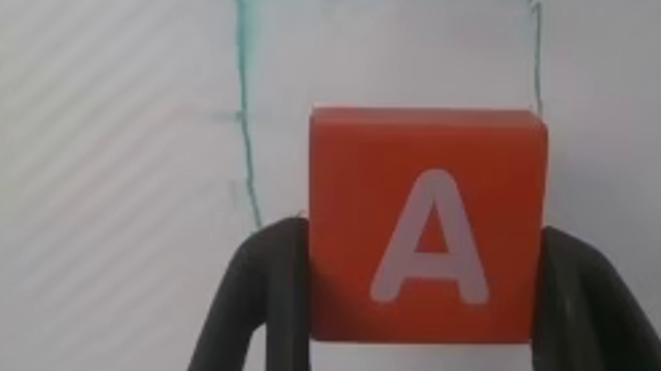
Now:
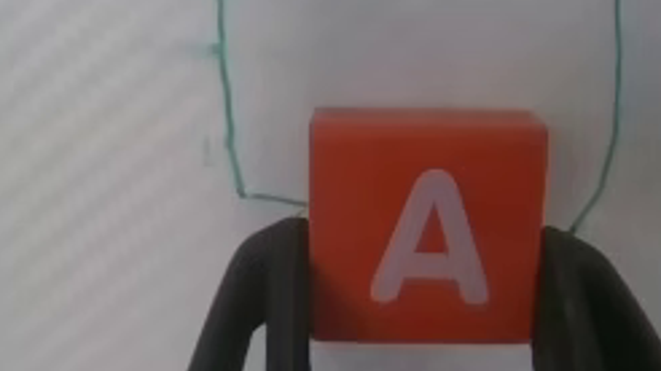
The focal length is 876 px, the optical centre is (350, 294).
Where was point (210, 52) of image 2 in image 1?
[236, 117]
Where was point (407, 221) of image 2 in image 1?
moved
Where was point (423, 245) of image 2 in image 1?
moved
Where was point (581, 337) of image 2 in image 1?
on the gripper
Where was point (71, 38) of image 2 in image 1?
[134, 109]
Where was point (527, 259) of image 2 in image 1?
on the gripper
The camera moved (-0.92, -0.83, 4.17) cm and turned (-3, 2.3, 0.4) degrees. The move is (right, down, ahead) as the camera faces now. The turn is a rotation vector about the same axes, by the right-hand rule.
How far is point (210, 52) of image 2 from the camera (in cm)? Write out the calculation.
Same point in image 1: (236, 117)
Lens distortion: small
With the camera's turn undone = (236, 117) rotated by (3, -2.3, -0.4) degrees = (197, 68)
Shift in y = 68 - 52 = 16 px
Pixels from centre = 68 - 294 = -226 px
Depth = (focal length × move down - pixels from centre × move ahead) / shift = (876 × (-0.83) - (-226) × 4.17) / 16 = (-727.08 - (-942.42)) / 16 = 215.34 / 16 = 13.5 cm
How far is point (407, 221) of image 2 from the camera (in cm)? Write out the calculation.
Same point in image 1: it moved, so can't triangulate
Depth ≈ 11.2 cm
